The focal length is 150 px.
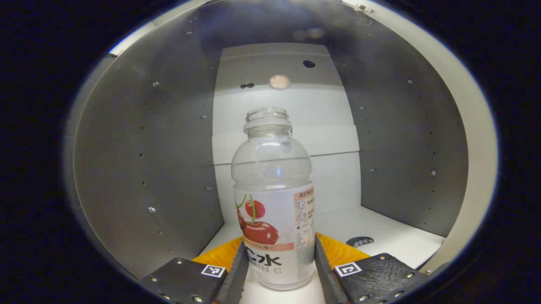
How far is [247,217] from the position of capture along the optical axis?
0.288 feet

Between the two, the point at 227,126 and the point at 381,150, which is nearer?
the point at 381,150

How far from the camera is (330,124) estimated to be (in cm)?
32.5

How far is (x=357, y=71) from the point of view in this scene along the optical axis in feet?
0.84

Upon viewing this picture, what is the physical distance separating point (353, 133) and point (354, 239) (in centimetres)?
27.5

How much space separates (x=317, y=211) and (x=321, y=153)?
0.510 feet

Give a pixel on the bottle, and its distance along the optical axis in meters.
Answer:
[273, 207], 0.082 meters

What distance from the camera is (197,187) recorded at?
0.720 ft

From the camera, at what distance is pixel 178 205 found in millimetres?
156

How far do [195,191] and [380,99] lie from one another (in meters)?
0.39

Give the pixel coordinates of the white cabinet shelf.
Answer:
(395, 241)

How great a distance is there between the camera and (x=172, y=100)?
0.16 metres

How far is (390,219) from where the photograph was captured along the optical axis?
0.19 meters

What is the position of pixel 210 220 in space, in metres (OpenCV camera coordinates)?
(-0.118, 0.147, 0.236)

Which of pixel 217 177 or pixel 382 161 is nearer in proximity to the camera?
pixel 382 161

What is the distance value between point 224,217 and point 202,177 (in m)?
0.14

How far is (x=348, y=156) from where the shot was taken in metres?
0.32

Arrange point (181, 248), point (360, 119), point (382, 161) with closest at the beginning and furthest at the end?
point (181, 248) → point (382, 161) → point (360, 119)

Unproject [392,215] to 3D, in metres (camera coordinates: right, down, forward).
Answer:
(0.238, 0.137, 0.185)
